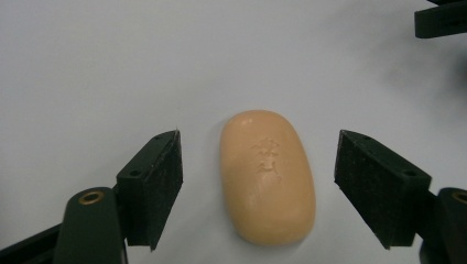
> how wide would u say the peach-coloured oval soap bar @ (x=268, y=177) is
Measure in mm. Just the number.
58
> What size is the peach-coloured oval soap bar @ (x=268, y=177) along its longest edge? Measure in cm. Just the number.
8.8
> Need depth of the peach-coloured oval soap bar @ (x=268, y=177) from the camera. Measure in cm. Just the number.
14.2
